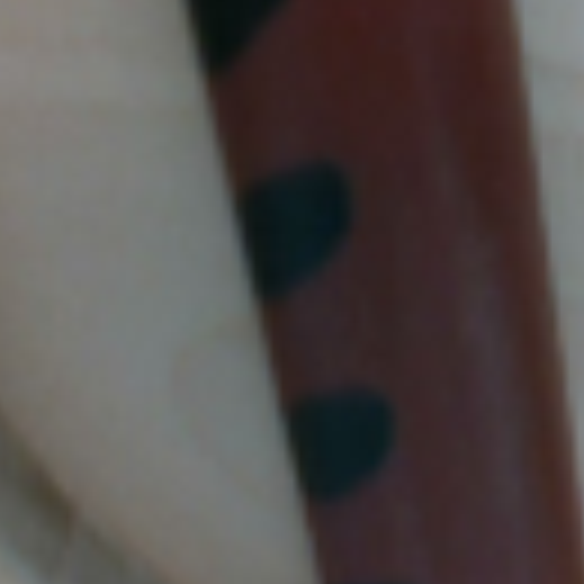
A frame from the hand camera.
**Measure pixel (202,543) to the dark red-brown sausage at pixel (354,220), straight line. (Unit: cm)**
Approximately 3.5 cm

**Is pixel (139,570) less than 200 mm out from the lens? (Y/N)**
Y

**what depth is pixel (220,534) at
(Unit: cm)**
Approximately 8.6 cm

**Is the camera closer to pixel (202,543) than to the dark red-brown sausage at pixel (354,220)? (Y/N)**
N

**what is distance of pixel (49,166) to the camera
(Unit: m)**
Approximately 0.077 m

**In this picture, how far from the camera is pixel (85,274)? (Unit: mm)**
Approximately 79 mm

